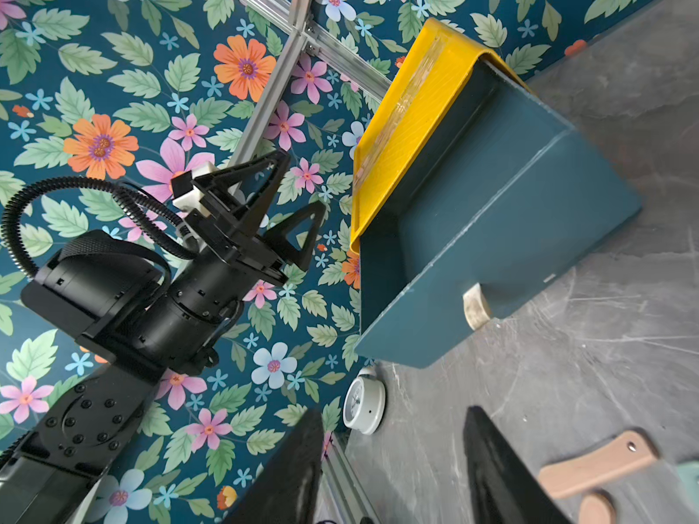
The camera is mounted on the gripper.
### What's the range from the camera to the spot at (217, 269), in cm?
About 27 centimeters.

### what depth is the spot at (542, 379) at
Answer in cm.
About 29 centimeters.

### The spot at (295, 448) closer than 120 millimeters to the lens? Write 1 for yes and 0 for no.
1

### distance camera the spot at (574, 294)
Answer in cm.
About 28 centimeters.

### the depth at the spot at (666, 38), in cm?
About 28 centimeters.

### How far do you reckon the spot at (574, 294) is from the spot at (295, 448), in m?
About 0.33 meters.

